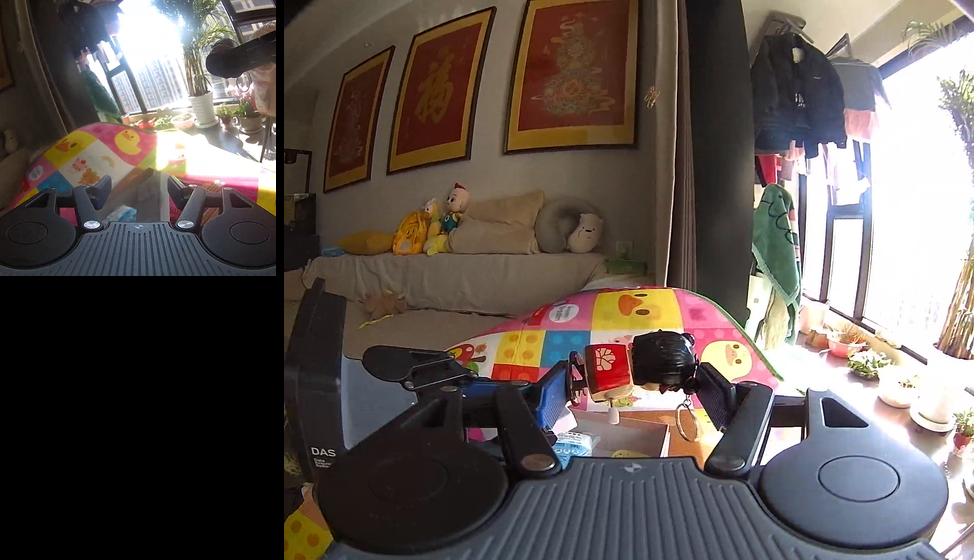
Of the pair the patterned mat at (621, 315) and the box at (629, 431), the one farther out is the patterned mat.
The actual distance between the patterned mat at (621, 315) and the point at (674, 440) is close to 0.33 meters.
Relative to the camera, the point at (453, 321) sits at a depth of 1.23 meters.
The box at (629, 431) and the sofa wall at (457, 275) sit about 1.28 meters from each other.
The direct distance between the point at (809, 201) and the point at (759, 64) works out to 2.03 meters.
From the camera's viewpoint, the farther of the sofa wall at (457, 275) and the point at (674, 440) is the sofa wall at (457, 275).
